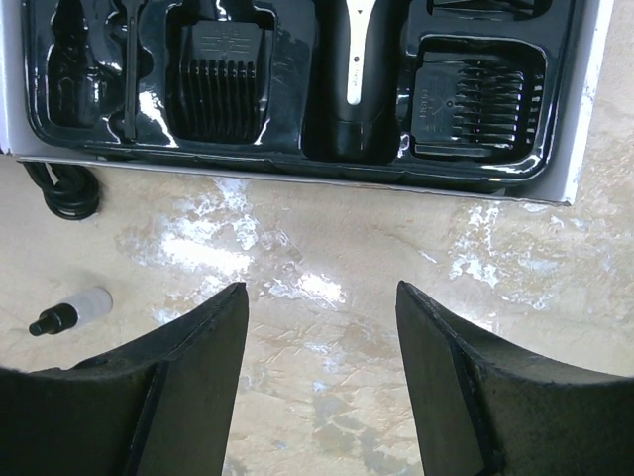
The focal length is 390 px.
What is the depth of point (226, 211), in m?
0.248
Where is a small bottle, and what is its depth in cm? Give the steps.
Pixel: (89, 304)
Opposite edges: (29, 330), (110, 296)
Size in pixels = sqrt((110 - 29)^2 + (330 - 296)^2) = 88 px
Real size ≈ 5.4 cm
Depth = focal length * real size / size in pixels = 390 * 5.4 / 88 = 23.9 cm
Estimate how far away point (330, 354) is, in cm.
25.6
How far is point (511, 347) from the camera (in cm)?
8.5
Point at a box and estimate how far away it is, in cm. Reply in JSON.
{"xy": [556, 185], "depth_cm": 17.0}
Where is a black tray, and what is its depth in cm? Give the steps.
Pixel: (489, 55)
Opposite edges: (28, 96), (561, 96)
Size in pixels = 561 - 28 = 533 px
Real size ≈ 25.1 cm
Depth = focal length * real size / size in pixels = 390 * 25.1 / 533 = 18.4 cm
